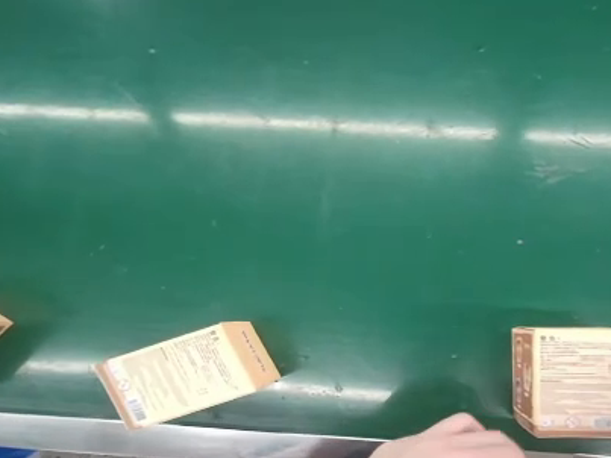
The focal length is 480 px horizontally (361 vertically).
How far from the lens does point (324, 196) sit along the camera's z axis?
0.449 m

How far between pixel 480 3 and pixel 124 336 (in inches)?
20.35

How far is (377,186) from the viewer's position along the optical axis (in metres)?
0.440

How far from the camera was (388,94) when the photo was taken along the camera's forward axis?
463 mm

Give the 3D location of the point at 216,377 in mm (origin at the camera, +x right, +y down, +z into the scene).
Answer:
(-66, 146, 351)

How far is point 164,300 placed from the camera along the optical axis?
1.511 feet

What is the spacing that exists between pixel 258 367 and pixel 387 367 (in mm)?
110

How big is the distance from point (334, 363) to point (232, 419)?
0.114 metres

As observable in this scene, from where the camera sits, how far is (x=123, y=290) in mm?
472

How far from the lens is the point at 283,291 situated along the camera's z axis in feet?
1.421

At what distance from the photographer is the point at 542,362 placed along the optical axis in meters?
0.301

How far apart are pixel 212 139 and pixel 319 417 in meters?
0.343

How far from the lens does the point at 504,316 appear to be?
0.384 meters

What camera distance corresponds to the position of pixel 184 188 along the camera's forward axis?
0.482m

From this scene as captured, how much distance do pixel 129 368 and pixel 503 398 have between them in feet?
0.997

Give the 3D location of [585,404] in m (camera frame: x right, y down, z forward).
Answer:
(0.196, 0.161, 0.283)

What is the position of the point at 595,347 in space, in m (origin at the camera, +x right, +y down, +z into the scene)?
(0.206, 0.109, 0.295)
